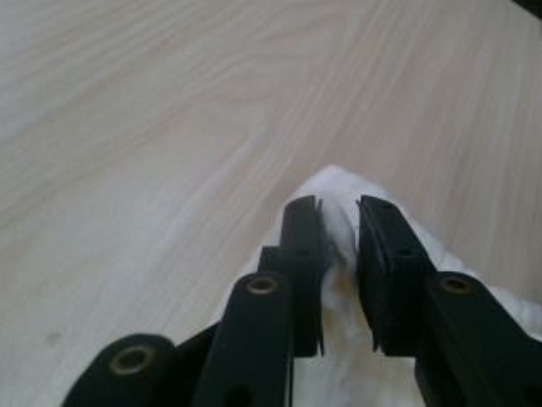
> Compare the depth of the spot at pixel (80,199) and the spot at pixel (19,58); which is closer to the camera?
The spot at pixel (80,199).
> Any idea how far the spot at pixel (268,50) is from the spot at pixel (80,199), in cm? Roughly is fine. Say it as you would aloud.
Twelve centimetres.
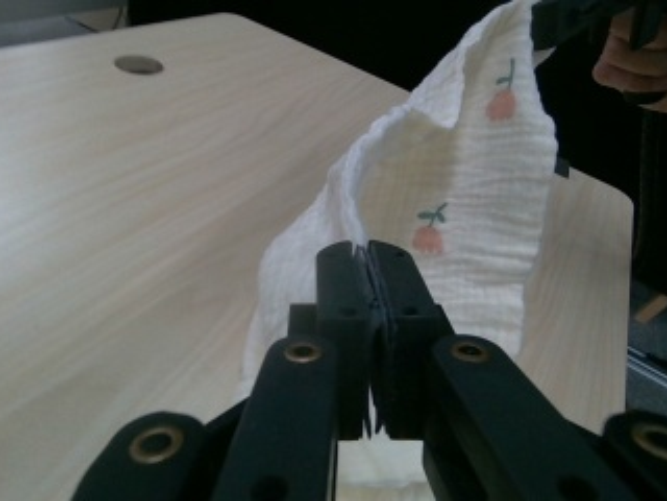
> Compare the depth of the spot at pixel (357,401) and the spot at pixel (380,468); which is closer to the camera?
The spot at pixel (357,401).
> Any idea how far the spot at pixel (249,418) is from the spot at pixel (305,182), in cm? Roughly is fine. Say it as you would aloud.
Thirty-three centimetres.
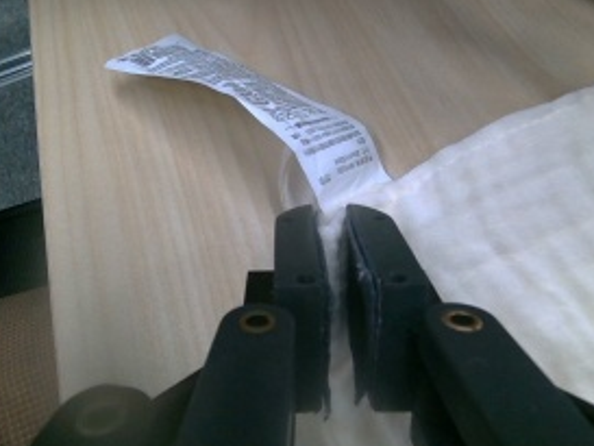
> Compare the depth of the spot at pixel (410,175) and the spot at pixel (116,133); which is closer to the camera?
The spot at pixel (410,175).
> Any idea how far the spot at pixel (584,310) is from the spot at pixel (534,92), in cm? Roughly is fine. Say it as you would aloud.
Six centimetres.
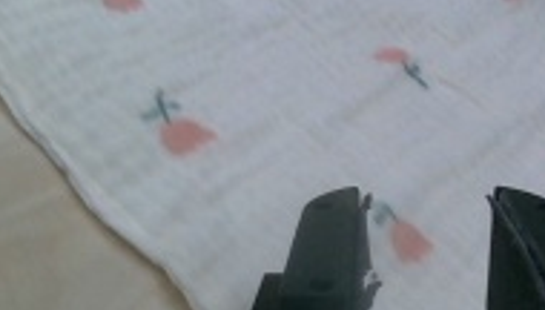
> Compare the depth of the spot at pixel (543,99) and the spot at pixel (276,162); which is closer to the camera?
The spot at pixel (276,162).
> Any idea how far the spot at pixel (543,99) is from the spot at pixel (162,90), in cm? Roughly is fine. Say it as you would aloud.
Sixteen centimetres.
